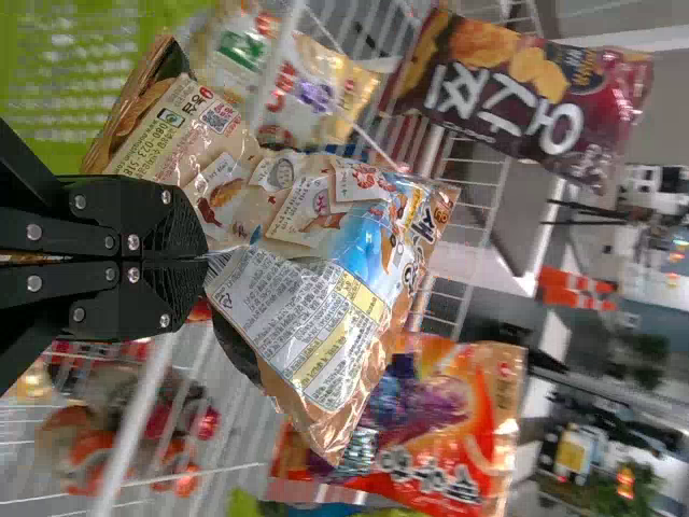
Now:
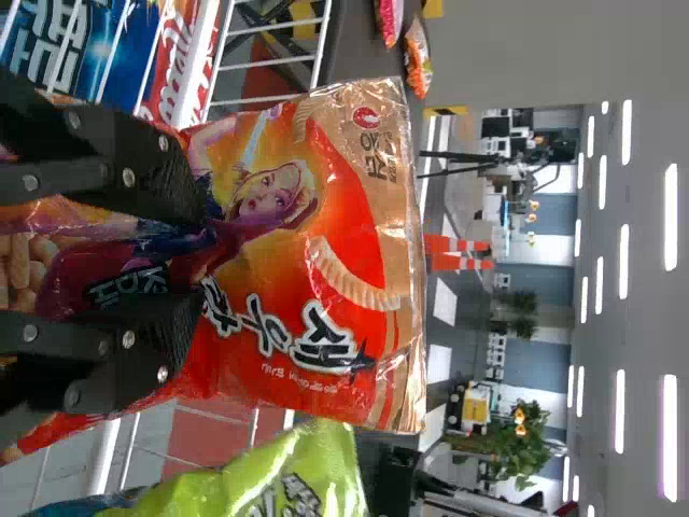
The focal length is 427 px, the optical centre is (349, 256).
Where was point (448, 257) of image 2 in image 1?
[565, 292]
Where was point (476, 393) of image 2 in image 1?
[576, 438]
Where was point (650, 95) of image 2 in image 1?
out of view
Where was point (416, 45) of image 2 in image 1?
hidden
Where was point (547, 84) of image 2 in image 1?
out of view
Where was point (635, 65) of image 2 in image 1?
out of view
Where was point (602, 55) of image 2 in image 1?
out of view
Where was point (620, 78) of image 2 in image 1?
out of view
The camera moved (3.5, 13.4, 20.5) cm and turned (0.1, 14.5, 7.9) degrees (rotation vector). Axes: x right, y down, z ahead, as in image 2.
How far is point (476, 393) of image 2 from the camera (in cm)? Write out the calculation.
Match in image 1: (576, 438)
Lens distortion: small
With the camera's turn undone = (576, 438) rotated by (-0.1, -14.5, -7.9) degrees = (472, 398)
Disparity in y = 398 − 393 = 5 px, too small to triangulate
Depth ≈ 642.9 cm
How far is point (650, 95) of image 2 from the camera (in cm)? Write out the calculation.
Match in image 1: out of view, so can't triangulate
Depth ≈ 172.9 cm
